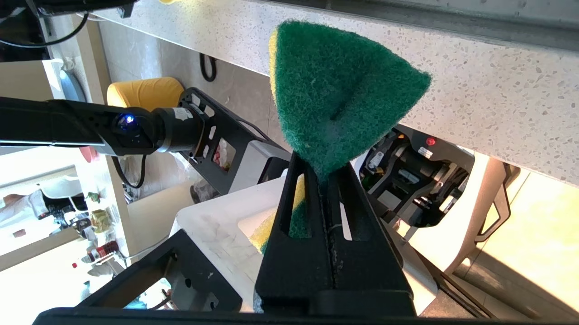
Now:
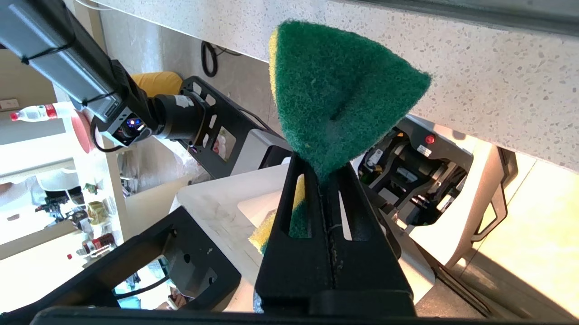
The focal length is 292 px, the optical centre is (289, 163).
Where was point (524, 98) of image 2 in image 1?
[523, 112]
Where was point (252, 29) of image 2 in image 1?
[248, 42]
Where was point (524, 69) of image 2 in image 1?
[521, 84]
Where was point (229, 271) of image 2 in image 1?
[230, 296]
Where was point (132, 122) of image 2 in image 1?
moved
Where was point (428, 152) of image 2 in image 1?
[429, 154]
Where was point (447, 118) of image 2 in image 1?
[446, 132]
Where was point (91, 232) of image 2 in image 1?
[95, 239]
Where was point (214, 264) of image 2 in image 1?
[215, 289]
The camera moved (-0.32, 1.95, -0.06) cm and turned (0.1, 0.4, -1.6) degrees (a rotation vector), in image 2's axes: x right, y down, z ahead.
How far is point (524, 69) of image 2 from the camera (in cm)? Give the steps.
In image 1: (521, 84)
Lens distortion: small
With the camera's turn undone = (521, 84) rotated by (-0.1, -0.4, 1.6) degrees = (520, 91)
Shift in y = 91 - 69 = 22 px
Pixels from centre = 91 - 163 = -72 px
Depth = (focal length * move down - pixels from centre * move ahead) / shift = (292 * 1.95 - (-72) * (-0.06)) / 22 = (569.4 - 4.32) / 22 = 565.08 / 22 = 25.7 cm
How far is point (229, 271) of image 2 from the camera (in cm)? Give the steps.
In image 1: (230, 296)
Lens distortion: small
With the camera's turn undone = (230, 296) rotated by (-0.1, -0.4, 1.6) degrees = (224, 295)
Shift in y = 295 - 271 = 24 px
Pixels from centre = 295 - 163 = 132 px
Depth = (focal length * move down - pixels from centre * move ahead) / shift = (292 * 1.95 - 132 * (-0.06)) / 24 = (569.4 - (-7.92)) / 24 = 577.32 / 24 = 24.1 cm
